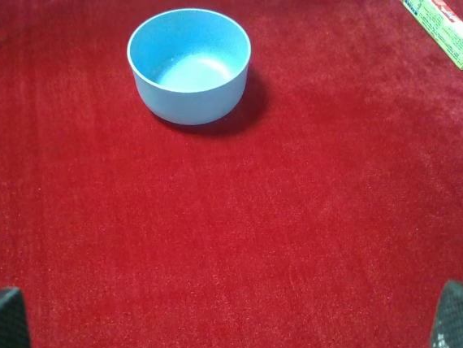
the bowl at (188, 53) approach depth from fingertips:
0.426 m
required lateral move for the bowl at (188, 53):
Left
